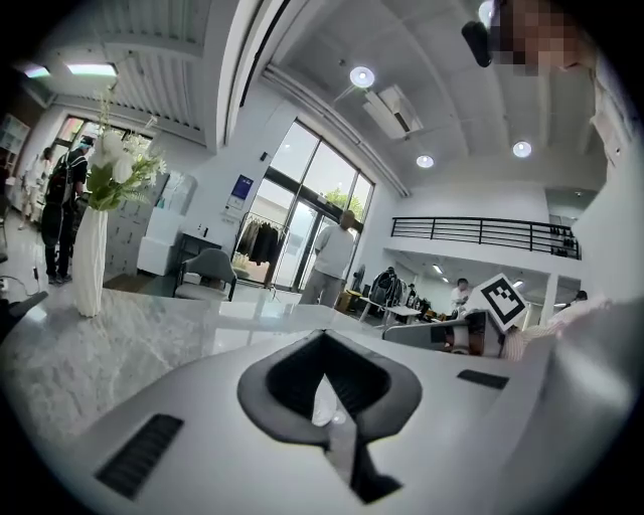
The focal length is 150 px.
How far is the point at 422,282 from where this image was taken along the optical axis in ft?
21.074

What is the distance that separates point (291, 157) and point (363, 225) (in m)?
3.033

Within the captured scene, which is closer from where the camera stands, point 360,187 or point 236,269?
point 236,269

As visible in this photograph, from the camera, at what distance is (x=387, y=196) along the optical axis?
510.0cm

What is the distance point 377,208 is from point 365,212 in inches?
16.97

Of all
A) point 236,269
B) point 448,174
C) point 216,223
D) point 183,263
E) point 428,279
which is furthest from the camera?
point 428,279

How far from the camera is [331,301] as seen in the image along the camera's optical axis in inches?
78.68

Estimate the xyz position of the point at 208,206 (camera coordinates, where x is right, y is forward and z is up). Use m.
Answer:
(-2.081, 2.356, 0.926)

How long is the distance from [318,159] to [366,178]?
1950 millimetres

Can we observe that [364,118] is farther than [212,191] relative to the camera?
Yes

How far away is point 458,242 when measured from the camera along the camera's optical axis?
3.446 m

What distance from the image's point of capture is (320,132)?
3556 millimetres

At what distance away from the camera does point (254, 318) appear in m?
0.500

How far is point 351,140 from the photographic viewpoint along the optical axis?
3.703 m

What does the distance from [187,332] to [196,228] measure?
2.876 m

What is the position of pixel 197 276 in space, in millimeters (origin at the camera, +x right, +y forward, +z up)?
(-2131, 2184, -333)

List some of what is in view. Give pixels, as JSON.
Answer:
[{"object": "vase", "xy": [91, 265]}]

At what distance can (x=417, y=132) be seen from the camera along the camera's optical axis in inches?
134.29
